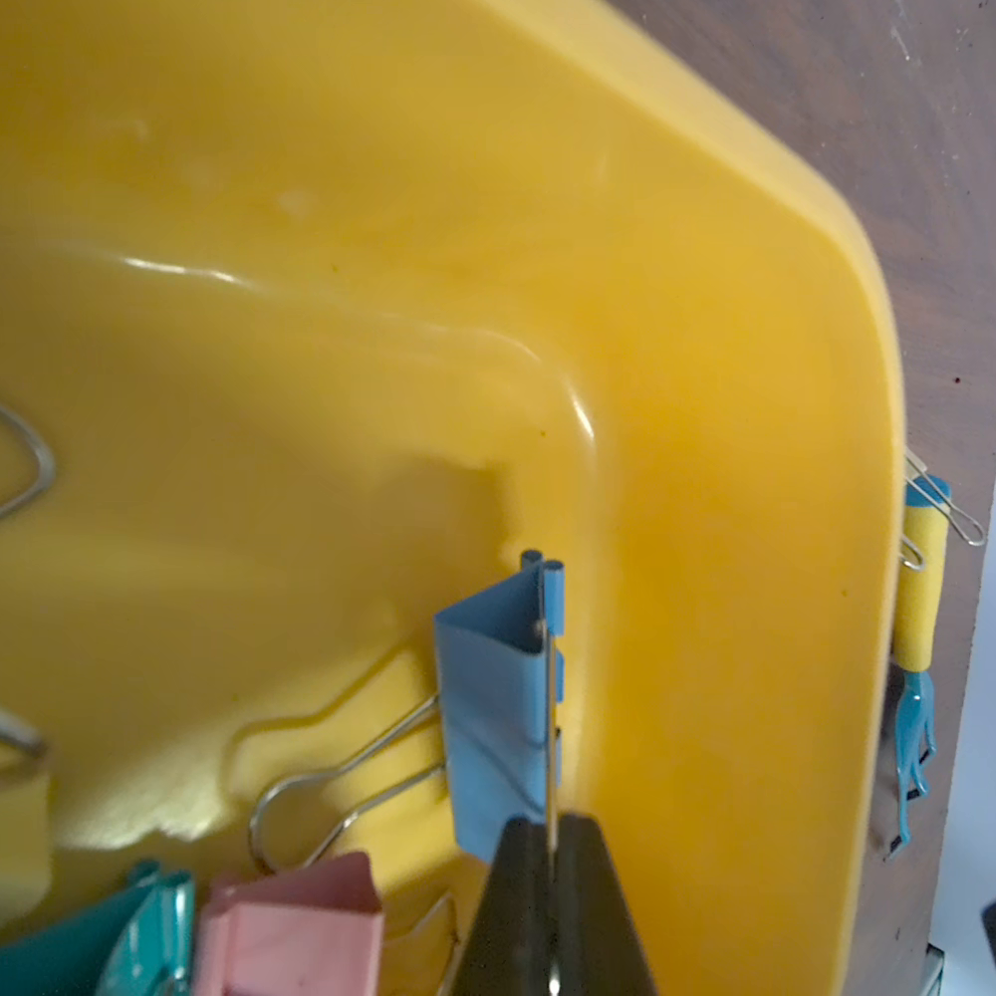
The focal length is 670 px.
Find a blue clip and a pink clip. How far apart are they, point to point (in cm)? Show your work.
Blue clip: at (492, 682), depth ≈ 10.9 cm
Pink clip: at (293, 931), depth ≈ 9.6 cm
Difference in the image plane ≈ 4.0 cm
Depth difference = 10.9 - 9.6 = 1.3 cm
Total distance = √(difference in the image plane² + depth difference²) = √(4.0² + 1.3²) = 4.2 cm
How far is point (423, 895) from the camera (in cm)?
13.3
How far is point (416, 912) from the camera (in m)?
0.13
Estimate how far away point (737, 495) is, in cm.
13.2
